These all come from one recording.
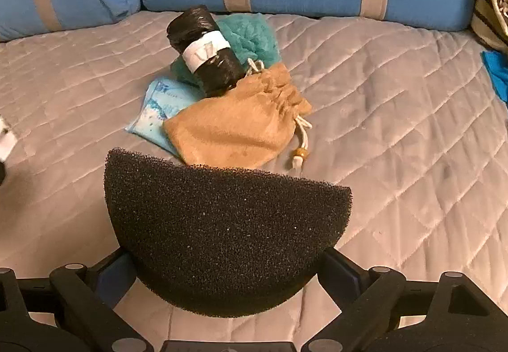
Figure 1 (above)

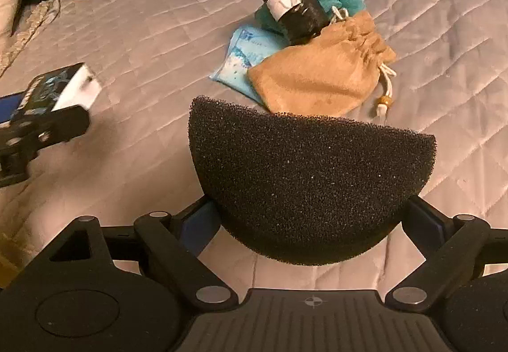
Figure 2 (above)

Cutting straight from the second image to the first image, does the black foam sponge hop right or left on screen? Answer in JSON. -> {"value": "left"}
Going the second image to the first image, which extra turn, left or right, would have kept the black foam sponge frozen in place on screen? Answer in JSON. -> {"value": "left"}
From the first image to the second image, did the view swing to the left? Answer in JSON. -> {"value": "yes"}
